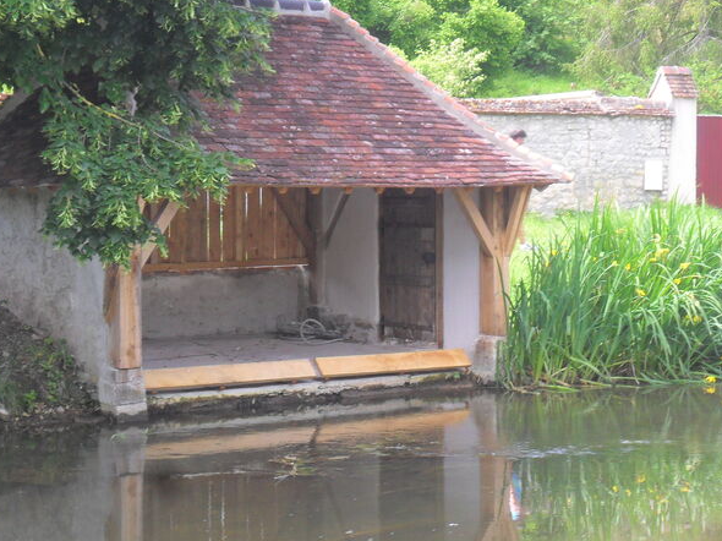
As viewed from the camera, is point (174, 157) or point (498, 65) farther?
point (498, 65)

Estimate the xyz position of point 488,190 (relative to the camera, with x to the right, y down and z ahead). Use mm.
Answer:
(1340, -840, 12822)

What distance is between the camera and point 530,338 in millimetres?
12911

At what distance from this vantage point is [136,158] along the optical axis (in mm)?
9447

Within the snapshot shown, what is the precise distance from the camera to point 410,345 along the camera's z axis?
1390 cm

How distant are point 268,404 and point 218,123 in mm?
2825

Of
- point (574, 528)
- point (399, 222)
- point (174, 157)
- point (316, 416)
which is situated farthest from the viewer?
point (399, 222)

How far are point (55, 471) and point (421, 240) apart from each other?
566cm

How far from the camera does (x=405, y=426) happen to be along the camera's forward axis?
36.6ft

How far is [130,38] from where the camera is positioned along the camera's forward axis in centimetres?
960

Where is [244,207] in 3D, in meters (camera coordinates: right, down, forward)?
(-1.43, -0.77, 14.94)

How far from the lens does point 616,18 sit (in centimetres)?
3246

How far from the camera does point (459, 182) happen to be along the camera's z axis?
12092 mm

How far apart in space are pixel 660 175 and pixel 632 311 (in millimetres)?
8697

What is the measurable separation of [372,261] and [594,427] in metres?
4.14

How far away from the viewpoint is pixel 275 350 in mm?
13781

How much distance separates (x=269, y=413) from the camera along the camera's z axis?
12.0 m

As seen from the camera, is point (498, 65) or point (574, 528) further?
point (498, 65)

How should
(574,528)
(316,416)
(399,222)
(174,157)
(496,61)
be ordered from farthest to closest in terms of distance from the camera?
(496,61) → (399,222) → (316,416) → (174,157) → (574,528)

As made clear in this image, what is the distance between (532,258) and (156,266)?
434cm

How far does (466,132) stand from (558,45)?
2305 cm

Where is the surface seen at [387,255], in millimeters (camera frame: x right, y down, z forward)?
(306, -179, 14260)

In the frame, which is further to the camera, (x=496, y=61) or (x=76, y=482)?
(x=496, y=61)
